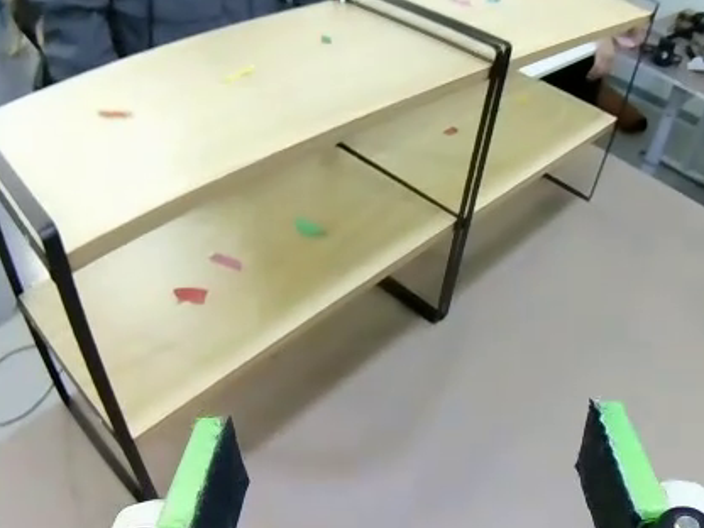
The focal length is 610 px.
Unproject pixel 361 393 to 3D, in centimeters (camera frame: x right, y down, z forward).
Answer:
(0.9, 14.0, 65.7)

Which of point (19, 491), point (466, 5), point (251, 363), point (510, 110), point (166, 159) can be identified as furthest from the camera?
point (510, 110)

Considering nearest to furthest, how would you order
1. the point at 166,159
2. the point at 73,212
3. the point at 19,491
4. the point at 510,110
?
the point at 73,212, the point at 166,159, the point at 19,491, the point at 510,110

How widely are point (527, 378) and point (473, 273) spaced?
179mm

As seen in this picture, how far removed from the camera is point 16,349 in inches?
25.89

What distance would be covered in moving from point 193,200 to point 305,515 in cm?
34.2

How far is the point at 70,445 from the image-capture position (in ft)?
1.885

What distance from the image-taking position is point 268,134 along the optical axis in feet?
1.285

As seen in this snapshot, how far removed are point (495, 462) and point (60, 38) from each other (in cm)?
75.9

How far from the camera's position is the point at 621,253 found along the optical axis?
2.860 ft

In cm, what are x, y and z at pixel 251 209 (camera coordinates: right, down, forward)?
(-10.3, -5.6, 62.1)

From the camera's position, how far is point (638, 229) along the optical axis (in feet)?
3.025

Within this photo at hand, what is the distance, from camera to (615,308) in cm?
78.2

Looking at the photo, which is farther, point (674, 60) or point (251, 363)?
point (674, 60)

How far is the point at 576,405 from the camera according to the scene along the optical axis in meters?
0.659

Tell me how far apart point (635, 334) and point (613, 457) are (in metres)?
0.720

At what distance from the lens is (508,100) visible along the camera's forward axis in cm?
85.4

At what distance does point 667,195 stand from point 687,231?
10.5 cm

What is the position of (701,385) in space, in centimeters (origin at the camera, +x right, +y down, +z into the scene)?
(44.6, 15.7, 68.9)

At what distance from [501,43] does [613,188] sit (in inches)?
23.42

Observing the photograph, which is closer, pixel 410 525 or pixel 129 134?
pixel 129 134

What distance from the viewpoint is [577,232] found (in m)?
0.899

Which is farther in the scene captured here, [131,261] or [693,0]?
[693,0]
